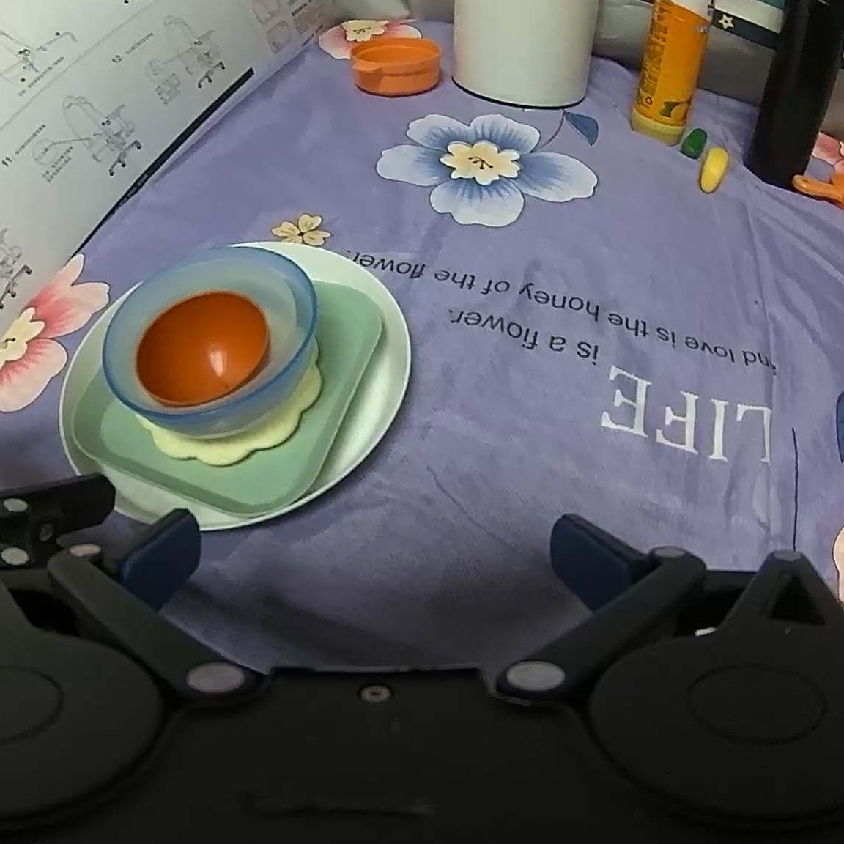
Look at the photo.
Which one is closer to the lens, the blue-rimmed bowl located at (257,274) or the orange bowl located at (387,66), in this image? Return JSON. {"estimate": "blue-rimmed bowl"}
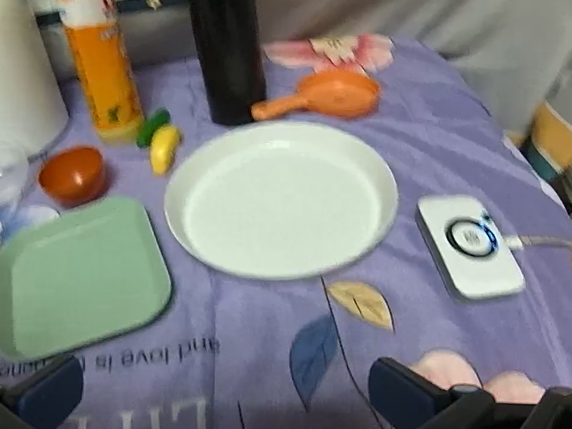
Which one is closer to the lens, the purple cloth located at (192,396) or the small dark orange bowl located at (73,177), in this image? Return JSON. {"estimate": "purple cloth"}
